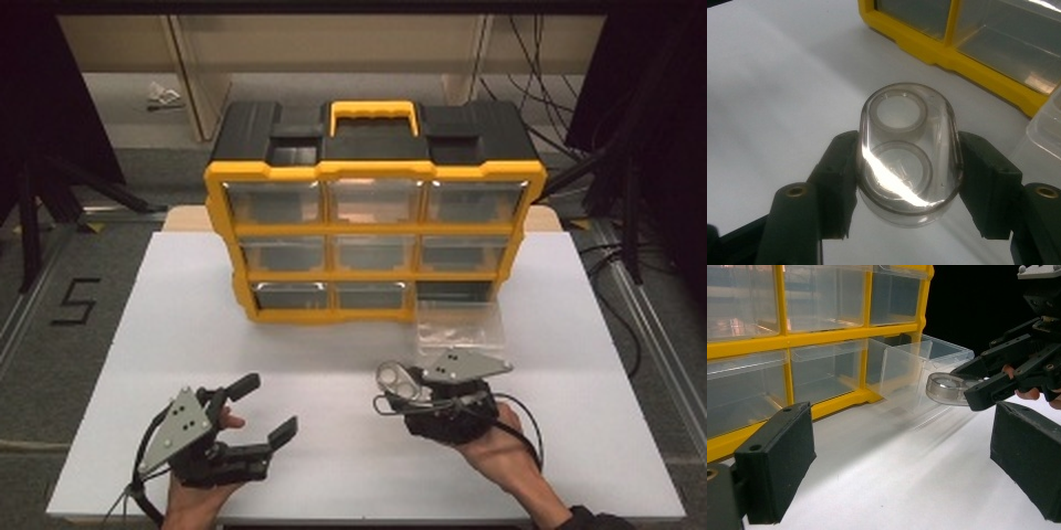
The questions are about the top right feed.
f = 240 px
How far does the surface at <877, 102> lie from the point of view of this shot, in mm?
approx. 89 mm

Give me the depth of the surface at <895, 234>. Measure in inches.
approx. 6.7 in

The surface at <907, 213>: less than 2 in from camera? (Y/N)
N

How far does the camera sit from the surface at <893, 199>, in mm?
approx. 75 mm

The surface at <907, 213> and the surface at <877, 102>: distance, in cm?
approx. 4.0 cm

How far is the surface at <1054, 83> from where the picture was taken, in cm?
approx. 20.2 cm

